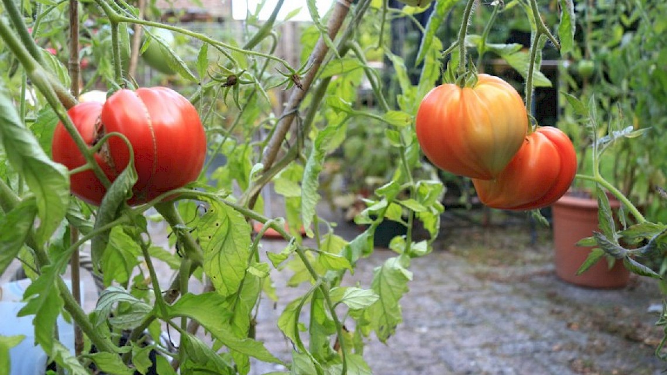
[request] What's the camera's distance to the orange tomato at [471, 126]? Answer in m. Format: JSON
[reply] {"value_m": 0.684}
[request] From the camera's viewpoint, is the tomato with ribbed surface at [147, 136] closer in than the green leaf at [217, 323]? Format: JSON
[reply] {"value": true}
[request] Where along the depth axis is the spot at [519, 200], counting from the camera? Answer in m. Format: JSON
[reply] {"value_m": 0.731}
